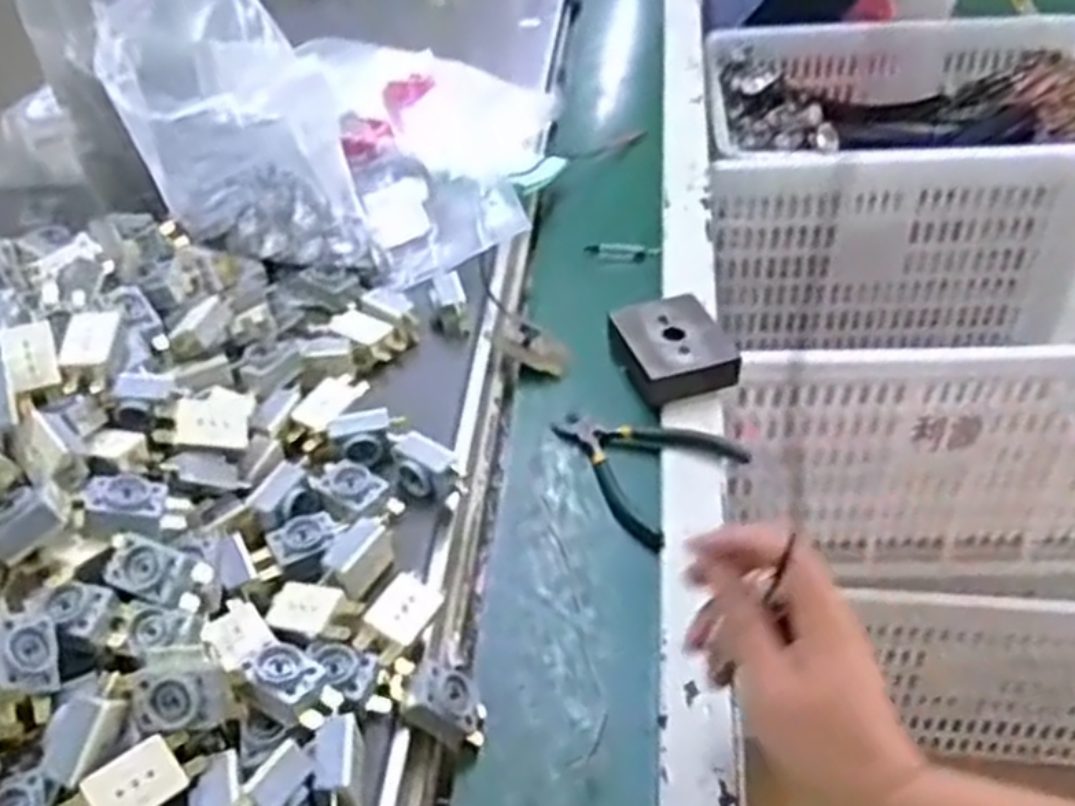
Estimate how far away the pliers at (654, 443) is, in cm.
65.7
